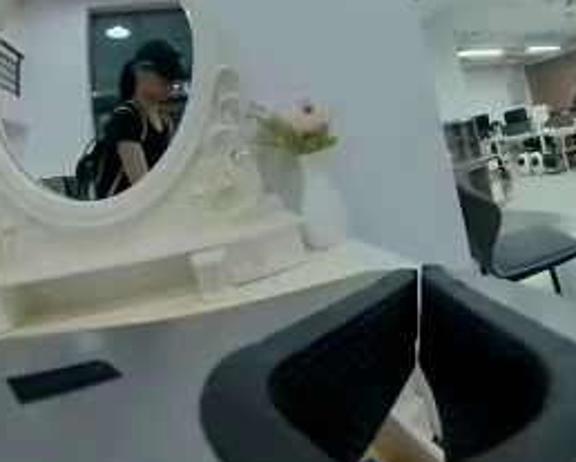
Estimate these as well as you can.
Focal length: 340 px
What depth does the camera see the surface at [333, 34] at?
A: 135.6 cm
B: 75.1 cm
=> B
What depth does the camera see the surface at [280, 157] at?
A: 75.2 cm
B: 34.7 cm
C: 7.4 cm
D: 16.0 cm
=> A
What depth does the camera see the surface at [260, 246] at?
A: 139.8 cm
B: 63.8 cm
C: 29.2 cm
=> B
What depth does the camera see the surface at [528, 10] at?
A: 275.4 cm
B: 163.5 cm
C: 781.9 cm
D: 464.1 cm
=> A
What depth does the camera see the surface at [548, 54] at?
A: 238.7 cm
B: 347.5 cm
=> B
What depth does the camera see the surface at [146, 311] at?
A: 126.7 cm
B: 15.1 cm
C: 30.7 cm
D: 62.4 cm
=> D
